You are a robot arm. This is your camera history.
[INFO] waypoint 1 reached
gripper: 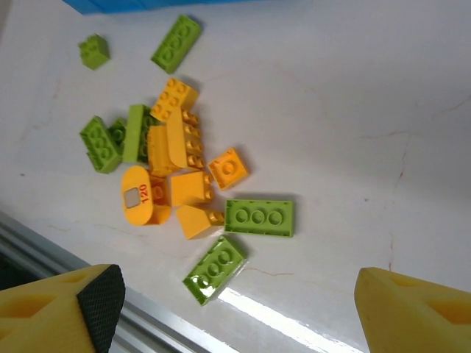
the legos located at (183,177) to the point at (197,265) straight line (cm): 9
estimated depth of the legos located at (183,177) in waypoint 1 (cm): 30
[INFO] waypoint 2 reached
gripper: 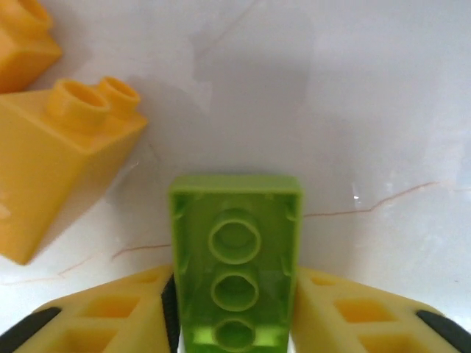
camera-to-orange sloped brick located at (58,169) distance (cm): 5
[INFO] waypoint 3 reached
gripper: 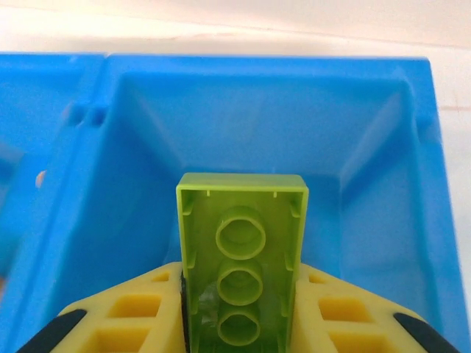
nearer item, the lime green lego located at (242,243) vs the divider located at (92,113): lime green lego
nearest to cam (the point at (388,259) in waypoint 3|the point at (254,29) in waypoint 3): point at (388,259) in waypoint 3
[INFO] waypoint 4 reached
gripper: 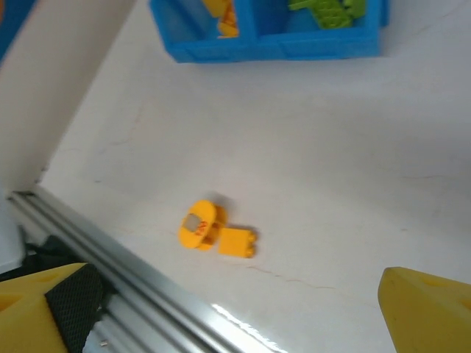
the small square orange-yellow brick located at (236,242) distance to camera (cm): 34
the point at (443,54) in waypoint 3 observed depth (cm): 26
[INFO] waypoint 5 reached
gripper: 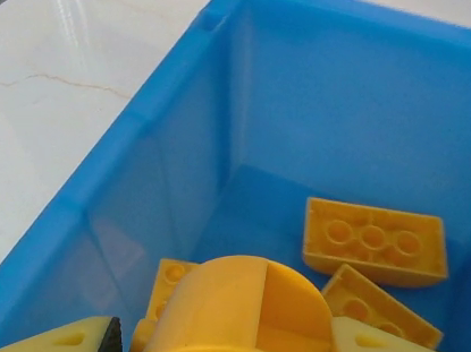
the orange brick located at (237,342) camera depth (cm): 7
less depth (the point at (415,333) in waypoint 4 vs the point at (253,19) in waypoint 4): point at (415,333) in waypoint 4
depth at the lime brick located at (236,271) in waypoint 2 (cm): 8
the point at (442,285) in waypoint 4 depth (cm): 8
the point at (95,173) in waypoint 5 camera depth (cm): 13
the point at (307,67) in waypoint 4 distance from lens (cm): 39
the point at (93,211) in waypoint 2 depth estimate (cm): 9
